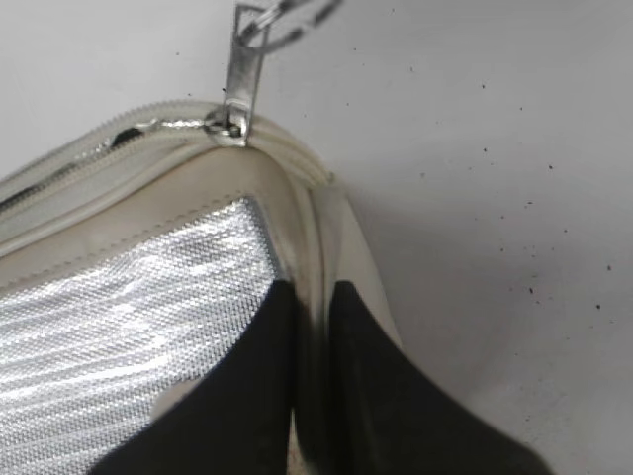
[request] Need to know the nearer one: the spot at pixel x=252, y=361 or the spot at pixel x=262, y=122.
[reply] The spot at pixel x=252, y=361, by the look of it.
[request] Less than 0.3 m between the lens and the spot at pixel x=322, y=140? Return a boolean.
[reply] true
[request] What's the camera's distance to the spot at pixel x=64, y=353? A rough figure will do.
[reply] About 0.18 m.
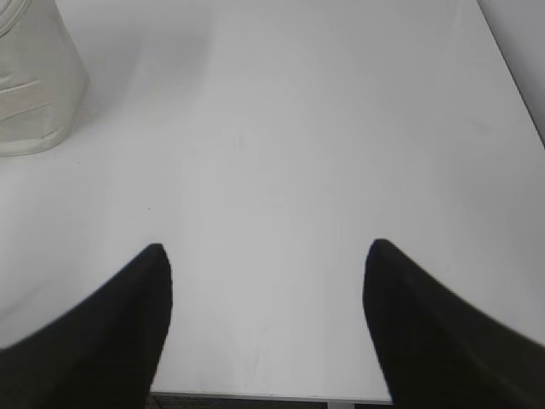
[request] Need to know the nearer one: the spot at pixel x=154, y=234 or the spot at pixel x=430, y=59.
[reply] The spot at pixel x=154, y=234, by the look of it.
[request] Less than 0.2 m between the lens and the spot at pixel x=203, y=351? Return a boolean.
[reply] false
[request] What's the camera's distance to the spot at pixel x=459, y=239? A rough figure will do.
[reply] About 0.37 m.
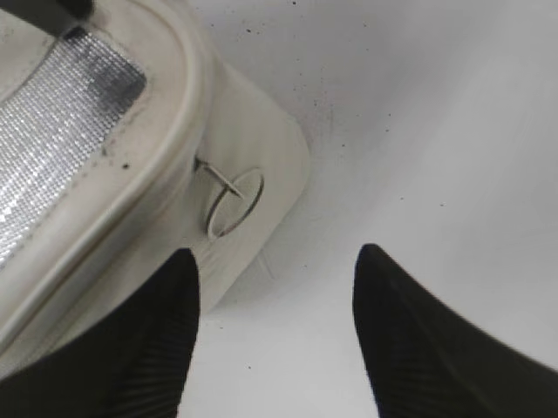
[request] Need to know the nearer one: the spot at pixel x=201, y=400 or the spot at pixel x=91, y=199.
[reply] The spot at pixel x=91, y=199, by the look of it.
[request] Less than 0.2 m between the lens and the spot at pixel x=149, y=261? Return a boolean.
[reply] true
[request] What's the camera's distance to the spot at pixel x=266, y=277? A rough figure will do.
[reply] About 0.23 m.
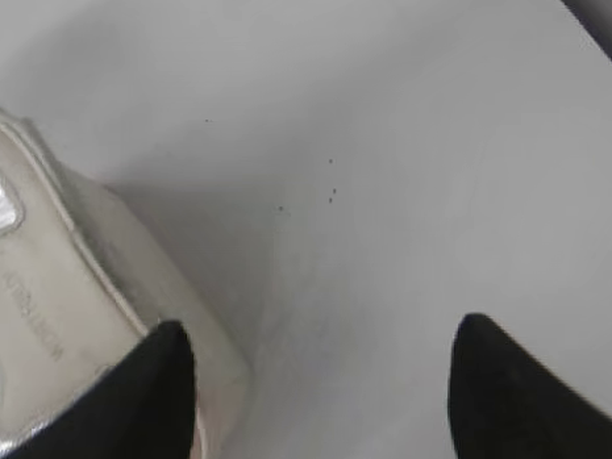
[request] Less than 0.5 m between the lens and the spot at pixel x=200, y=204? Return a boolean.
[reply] true
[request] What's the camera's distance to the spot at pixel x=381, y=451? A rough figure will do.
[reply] About 0.36 m.
